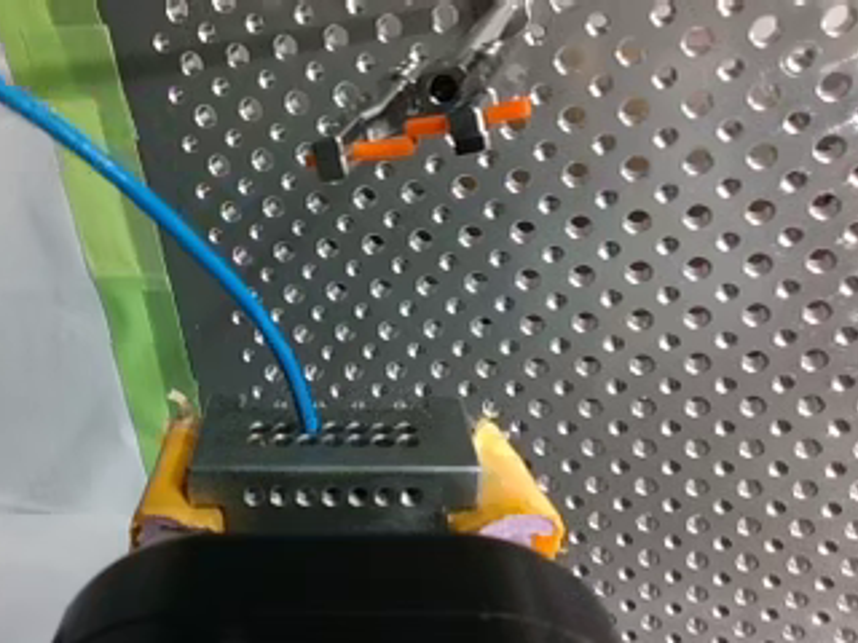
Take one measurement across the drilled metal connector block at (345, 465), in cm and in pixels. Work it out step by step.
Actual size ≈ 3.9 cm
Opposite edges: (191, 464), (478, 467)
Apparent size = √((478 − 191)² + (467 − 464)²) = 287 px
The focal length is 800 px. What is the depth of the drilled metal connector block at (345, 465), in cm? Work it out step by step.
Depth = focal length × actual size ÷ apparent size = 800 × 3.9 ÷ 287 = 10.9 cm
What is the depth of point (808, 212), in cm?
27.9
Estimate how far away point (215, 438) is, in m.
0.117
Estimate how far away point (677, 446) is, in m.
0.336
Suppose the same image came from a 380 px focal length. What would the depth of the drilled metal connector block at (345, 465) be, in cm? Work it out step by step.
Depth = focal length × actual size ÷ apparent size = 380 × 3.9 ÷ 287 = 5.2 cm
